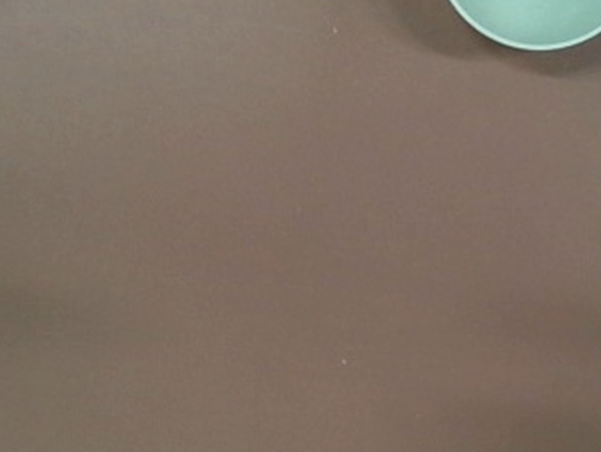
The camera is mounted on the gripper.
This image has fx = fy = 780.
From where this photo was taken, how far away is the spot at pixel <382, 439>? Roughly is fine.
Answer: 0.52 m
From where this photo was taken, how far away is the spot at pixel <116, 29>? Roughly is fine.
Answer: 0.50 m
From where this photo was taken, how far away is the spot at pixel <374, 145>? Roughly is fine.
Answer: 0.49 m
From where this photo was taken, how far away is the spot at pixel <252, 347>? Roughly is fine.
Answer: 0.52 m
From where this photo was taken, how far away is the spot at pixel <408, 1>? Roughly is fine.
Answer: 0.48 m
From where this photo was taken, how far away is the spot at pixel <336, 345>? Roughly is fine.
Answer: 0.52 m
